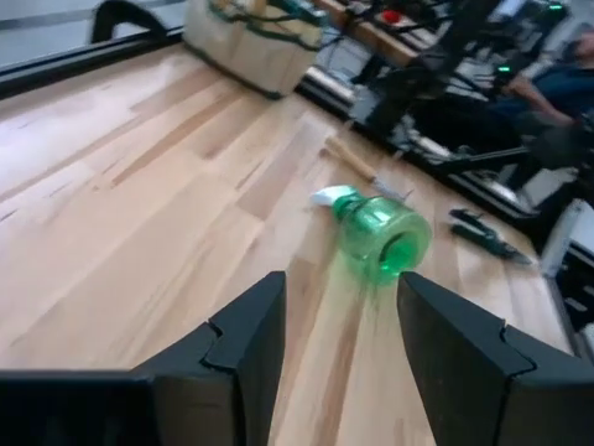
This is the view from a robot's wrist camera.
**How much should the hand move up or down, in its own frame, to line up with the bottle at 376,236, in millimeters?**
Down 90 mm

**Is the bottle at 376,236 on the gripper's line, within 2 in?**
No

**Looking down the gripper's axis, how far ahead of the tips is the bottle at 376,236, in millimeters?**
278 mm

